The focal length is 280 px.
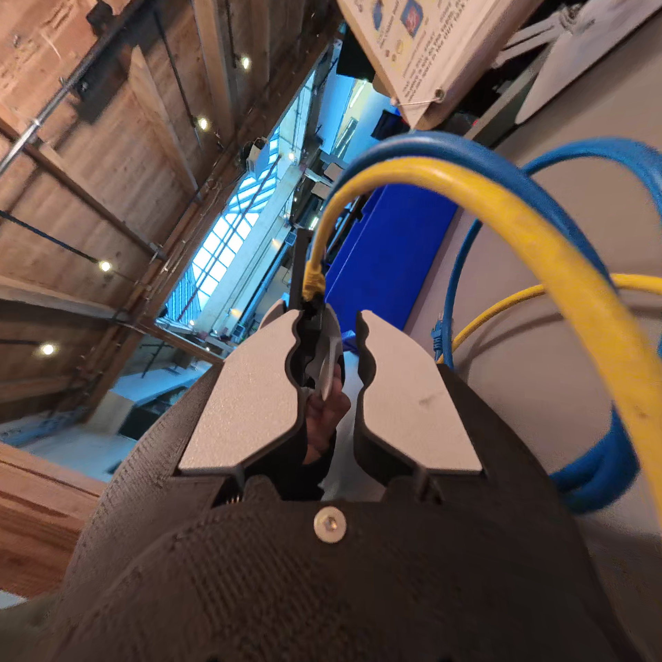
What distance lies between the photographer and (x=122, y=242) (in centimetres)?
415.0

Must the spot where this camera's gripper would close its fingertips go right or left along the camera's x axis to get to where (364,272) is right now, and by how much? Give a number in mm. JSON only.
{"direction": "right", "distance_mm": 39}

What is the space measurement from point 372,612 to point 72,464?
5159 mm

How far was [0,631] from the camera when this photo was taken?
237mm

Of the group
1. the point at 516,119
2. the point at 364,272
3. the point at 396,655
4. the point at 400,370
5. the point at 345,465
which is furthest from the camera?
the point at 516,119

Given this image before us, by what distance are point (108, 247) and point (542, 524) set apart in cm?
515.9

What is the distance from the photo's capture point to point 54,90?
2.366m

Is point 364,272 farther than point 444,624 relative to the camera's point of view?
Yes

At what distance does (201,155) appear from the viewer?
4.836 meters

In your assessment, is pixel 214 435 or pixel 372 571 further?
pixel 214 435

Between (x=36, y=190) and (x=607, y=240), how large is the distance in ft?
13.383

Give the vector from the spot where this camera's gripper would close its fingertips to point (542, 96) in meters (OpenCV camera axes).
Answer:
(0.238, -0.256, 0.168)

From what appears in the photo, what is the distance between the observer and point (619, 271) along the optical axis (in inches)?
5.44

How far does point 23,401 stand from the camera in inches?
146.47

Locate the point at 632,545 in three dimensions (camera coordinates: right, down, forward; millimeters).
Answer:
(97, 69, 89)

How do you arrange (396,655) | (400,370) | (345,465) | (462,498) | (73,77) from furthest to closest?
(73,77)
(345,465)
(400,370)
(462,498)
(396,655)

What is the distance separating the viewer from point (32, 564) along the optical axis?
597mm

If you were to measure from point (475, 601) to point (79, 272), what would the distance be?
501.3 centimetres

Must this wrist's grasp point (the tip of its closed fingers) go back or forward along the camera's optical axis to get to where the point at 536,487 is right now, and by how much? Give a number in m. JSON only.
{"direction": "back", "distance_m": 0.085}

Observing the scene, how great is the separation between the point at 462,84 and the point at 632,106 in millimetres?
152

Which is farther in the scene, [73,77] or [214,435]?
[73,77]

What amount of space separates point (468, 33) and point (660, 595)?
381 mm

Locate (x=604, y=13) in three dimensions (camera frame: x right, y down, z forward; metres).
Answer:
(0.264, -0.306, 0.268)

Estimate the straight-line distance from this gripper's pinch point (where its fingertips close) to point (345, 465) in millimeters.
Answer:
214

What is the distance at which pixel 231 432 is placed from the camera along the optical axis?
0.232ft

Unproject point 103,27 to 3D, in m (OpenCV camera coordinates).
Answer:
(-1.848, -2.474, 2.261)

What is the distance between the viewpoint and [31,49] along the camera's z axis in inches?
82.61
